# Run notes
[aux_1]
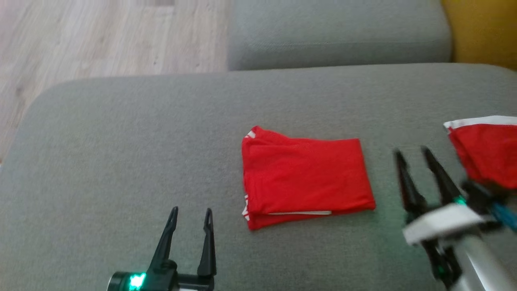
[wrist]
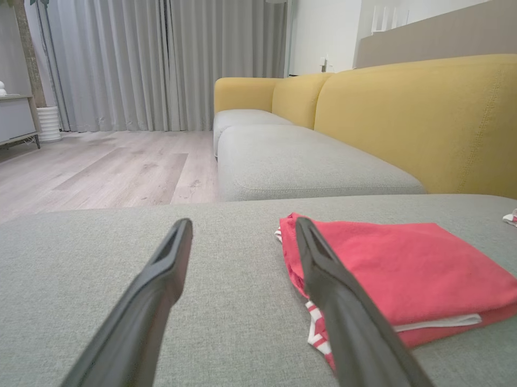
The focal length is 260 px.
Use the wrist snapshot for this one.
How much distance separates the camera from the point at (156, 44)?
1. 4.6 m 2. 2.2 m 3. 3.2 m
3
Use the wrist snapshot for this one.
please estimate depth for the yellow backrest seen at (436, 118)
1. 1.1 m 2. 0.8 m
2
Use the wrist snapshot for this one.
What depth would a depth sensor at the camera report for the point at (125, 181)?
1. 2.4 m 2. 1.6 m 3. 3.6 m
2
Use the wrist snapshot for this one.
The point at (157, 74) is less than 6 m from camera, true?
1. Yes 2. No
1
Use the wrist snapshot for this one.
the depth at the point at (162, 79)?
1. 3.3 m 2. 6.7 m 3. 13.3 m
1
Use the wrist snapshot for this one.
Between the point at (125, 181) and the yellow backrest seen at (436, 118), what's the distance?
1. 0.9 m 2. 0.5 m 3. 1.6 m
3
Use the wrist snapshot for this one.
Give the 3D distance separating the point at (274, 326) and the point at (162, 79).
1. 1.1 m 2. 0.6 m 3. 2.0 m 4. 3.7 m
4
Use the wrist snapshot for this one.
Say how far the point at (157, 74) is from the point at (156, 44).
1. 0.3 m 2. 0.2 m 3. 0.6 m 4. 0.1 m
1
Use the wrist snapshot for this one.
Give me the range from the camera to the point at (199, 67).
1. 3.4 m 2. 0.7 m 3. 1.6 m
1
